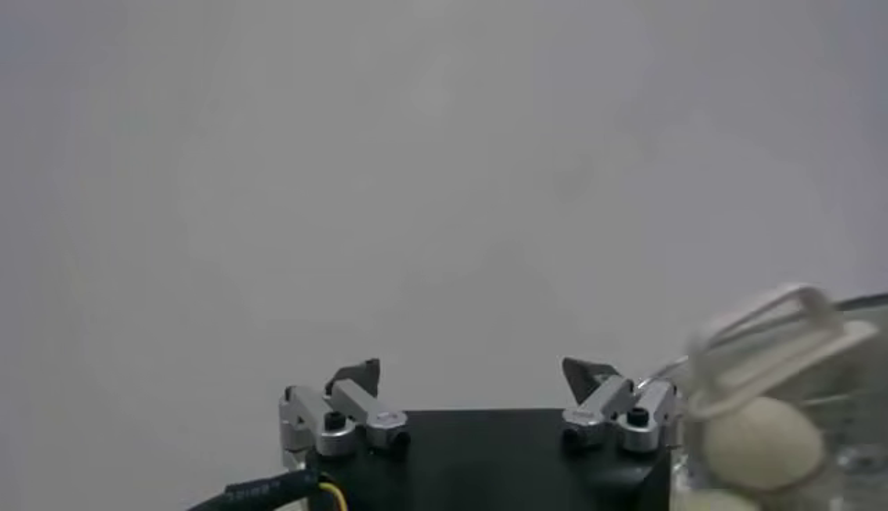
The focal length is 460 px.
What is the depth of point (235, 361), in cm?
58.4
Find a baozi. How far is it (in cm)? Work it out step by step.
Pixel: (761, 442)
Edges: (710, 470), (813, 423)
Size in pixels = √((813 − 710)² + (470 − 423)²) = 113 px
Actual size ≈ 7.8 cm
Depth = focal length × actual size ÷ size in pixels = 460 × 7.8 ÷ 113 = 31.8 cm
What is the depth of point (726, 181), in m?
0.594
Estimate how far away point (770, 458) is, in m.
0.309
